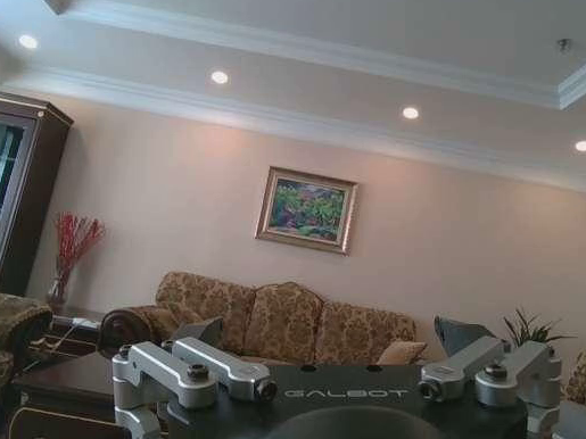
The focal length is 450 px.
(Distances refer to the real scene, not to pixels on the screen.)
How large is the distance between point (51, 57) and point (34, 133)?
2.422 feet

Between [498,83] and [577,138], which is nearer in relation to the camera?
[498,83]

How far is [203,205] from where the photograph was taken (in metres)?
3.820

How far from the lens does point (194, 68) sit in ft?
11.286

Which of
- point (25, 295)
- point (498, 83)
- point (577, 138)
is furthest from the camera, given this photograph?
point (25, 295)

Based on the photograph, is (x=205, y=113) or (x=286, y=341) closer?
(x=286, y=341)

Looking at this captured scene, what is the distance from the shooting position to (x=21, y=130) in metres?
3.490

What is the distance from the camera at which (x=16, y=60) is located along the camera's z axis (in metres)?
3.945

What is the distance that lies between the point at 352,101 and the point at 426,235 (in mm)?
1301

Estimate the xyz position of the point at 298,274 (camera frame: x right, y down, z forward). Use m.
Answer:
(0.049, 0.464, 3.735)

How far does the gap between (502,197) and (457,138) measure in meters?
0.665

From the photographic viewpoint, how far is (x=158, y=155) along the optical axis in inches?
152.87

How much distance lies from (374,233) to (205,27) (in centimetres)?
206.4

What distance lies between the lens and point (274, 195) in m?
3.831

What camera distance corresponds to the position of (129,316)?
9.180ft

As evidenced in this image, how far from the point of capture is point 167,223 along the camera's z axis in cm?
379.4

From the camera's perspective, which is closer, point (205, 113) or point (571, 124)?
point (571, 124)

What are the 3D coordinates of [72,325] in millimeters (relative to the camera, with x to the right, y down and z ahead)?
(-1403, 678, 2855)

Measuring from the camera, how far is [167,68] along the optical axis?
352.9 cm

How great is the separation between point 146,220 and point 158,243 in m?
0.232

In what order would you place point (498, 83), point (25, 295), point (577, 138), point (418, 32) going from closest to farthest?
point (418, 32)
point (498, 83)
point (577, 138)
point (25, 295)

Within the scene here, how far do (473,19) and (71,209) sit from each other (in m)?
3.348

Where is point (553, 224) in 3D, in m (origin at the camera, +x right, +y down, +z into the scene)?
(2.295, 0.045, 3.813)
